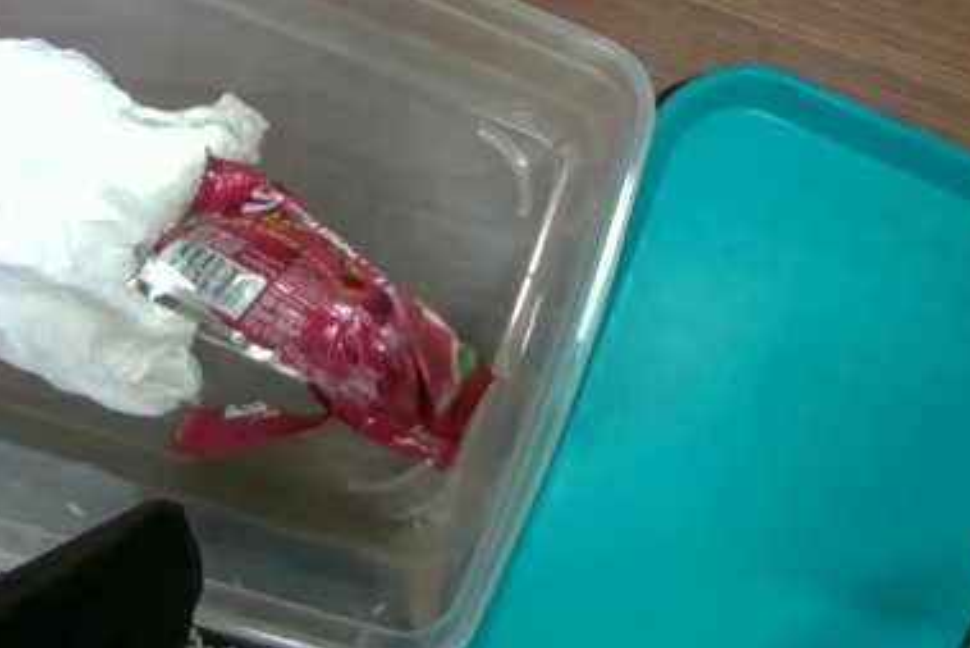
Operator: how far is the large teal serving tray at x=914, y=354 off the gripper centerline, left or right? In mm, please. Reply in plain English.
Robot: My estimate is 137 mm to the right.
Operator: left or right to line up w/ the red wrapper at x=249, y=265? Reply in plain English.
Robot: left
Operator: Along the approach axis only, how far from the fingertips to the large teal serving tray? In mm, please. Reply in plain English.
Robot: 231 mm more.
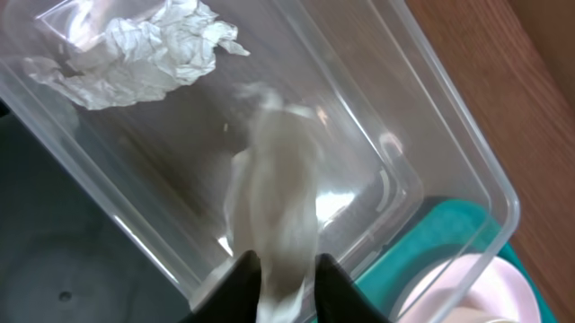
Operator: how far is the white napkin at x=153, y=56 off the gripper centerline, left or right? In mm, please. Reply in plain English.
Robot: My estimate is 88 mm to the left.
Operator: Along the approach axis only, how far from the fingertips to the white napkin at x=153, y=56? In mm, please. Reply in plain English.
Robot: 129 mm more.
